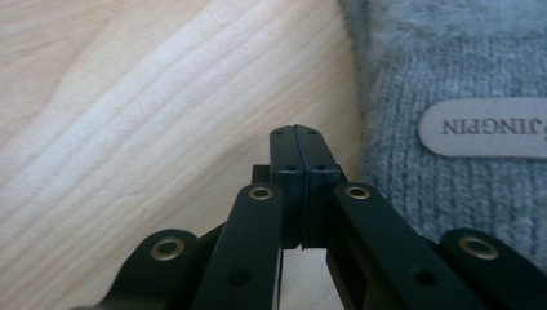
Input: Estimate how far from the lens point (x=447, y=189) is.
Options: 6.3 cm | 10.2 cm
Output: 10.2 cm
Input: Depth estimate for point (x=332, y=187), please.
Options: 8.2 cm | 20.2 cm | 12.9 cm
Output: 8.2 cm
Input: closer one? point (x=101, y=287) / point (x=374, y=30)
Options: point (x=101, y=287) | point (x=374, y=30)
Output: point (x=101, y=287)
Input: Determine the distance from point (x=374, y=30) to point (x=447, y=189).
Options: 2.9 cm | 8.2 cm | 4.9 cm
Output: 8.2 cm
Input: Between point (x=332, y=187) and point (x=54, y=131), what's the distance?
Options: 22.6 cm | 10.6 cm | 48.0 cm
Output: 10.6 cm
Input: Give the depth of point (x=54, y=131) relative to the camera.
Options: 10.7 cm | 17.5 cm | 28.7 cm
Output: 10.7 cm
